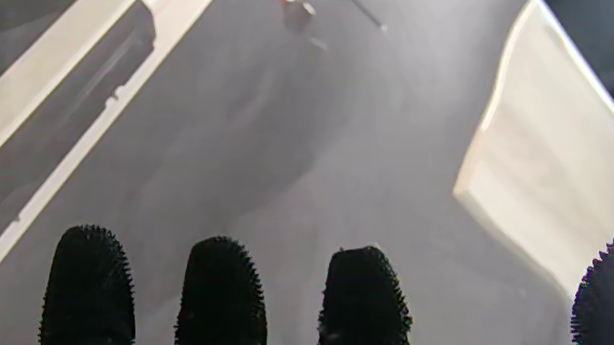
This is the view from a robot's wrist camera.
**Question:** Which object, pixel [8, 230] or pixel [289, 193], has more distance to the camera?
**Answer:** Pixel [289, 193] sits farther back.

**Question:** Measure how much further back pixel [430, 175] is relative to pixel [71, 15]. No need to be exact.
**Answer:** Just about 0.28m.

**Question:** what depth is pixel [72, 169] at
No need to be exact.
**Answer:** Roughly 0.52m.

